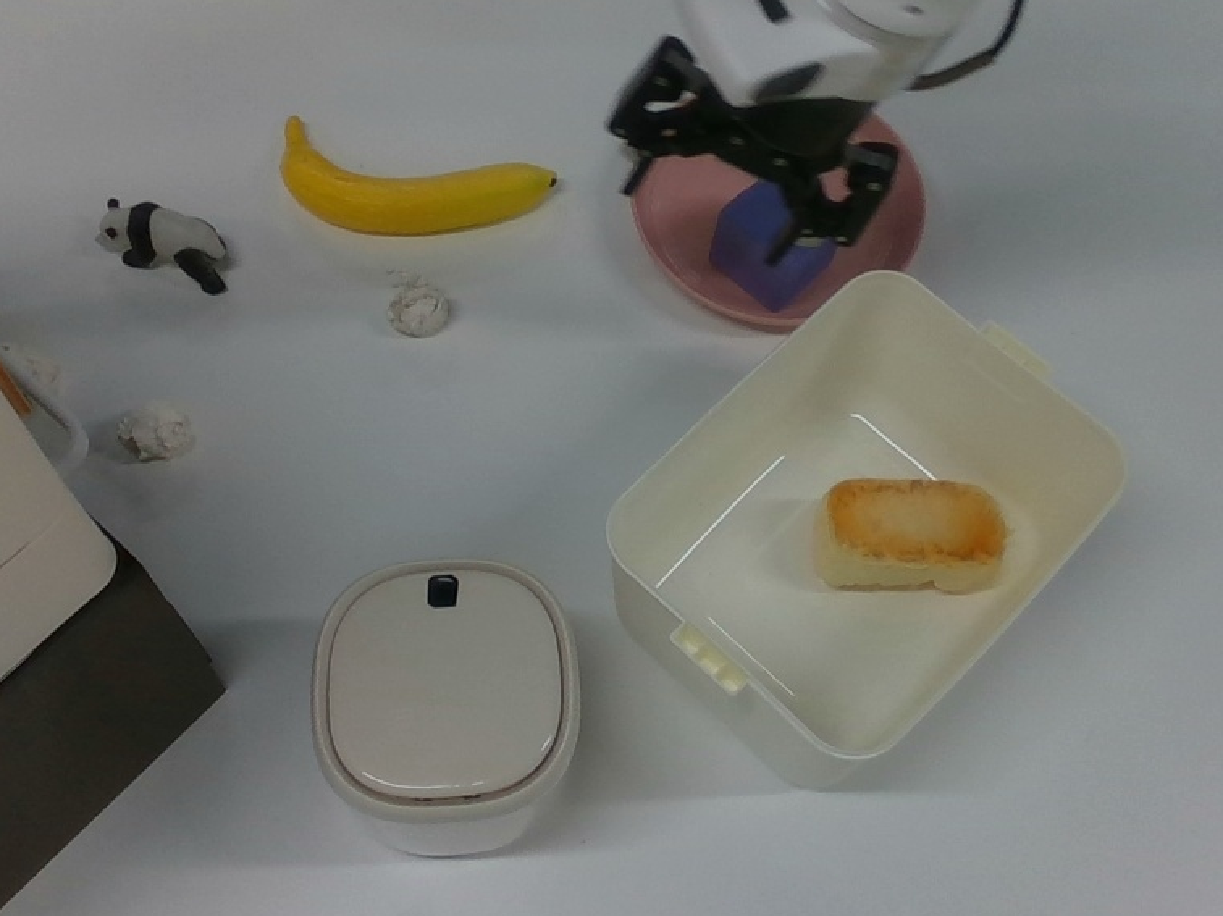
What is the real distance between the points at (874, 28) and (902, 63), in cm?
2.8
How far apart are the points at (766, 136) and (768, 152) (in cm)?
4.7
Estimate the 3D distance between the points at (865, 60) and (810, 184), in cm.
14.6
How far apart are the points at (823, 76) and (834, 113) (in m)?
0.045
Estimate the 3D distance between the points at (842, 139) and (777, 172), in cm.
4.7
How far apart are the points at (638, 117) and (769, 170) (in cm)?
7.5
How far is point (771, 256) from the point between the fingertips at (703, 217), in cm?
4.5
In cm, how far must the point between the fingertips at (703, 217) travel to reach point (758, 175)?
6.6
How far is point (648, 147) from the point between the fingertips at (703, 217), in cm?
6.9
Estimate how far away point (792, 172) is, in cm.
74.6
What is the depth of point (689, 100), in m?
0.773
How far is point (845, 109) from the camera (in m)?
0.680
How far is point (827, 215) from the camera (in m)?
0.789
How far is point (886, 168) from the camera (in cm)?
74.6
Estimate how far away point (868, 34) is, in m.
0.625
